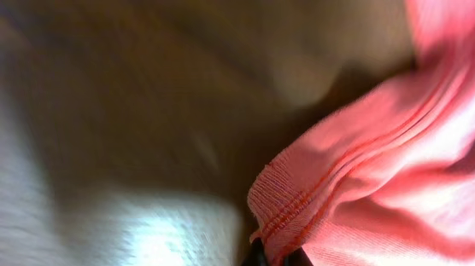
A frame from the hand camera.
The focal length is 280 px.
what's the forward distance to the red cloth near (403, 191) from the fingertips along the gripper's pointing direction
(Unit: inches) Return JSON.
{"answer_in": 1.6}
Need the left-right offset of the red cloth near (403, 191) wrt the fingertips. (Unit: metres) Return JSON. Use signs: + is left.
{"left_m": -0.063}
